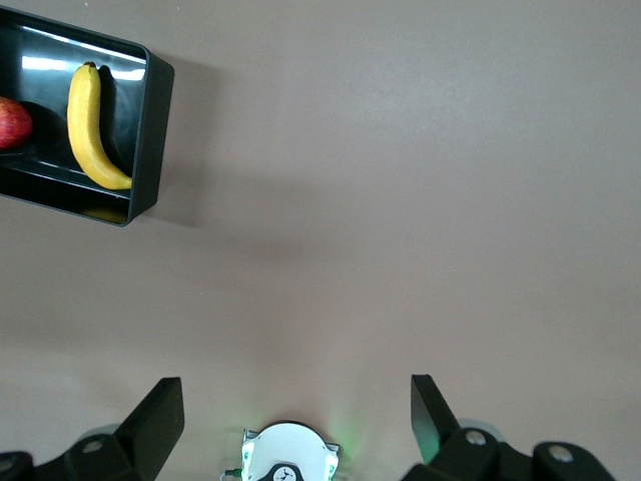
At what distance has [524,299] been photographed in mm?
646

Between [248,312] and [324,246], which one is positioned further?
[248,312]

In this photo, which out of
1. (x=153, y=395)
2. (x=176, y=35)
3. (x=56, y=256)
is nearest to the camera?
(x=153, y=395)

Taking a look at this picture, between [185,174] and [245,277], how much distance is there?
0.638 ft

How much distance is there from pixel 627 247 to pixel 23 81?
0.981 meters

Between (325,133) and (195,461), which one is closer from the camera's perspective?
(325,133)

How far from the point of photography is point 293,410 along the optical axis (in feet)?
2.417

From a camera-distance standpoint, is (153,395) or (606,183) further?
(606,183)

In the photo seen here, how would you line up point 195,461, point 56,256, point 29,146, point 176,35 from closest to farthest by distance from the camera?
point 176,35 < point 29,146 < point 56,256 < point 195,461

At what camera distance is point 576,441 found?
0.720 m

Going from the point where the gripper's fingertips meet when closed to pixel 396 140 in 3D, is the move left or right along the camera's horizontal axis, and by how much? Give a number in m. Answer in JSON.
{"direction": "right", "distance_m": 0.122}

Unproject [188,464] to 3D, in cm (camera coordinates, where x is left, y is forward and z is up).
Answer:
(27.6, 78.9, -45.7)

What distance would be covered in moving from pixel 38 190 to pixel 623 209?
0.897 m

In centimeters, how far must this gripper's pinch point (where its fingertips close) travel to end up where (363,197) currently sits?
47.5

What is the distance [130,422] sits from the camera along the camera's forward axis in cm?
11.6

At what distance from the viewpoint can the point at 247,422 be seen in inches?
29.54

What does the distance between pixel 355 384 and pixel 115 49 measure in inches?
26.35

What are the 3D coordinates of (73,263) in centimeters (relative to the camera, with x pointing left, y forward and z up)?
(43.8, 67.5, -3.7)

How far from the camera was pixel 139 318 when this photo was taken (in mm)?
698

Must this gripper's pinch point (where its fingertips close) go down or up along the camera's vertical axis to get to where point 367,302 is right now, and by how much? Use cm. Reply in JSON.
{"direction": "down", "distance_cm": 4.3}

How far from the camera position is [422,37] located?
0.546m

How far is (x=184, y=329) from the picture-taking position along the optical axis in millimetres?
700

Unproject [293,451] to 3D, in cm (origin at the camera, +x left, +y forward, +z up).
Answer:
(5.2, 69.0, -37.5)

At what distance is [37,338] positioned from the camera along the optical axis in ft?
2.372

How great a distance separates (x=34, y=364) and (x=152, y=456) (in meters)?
0.813

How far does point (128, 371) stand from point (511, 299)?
0.708 m

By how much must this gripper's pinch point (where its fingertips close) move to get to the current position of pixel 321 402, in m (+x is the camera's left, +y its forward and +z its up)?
(-0.007, 0.564, -0.242)
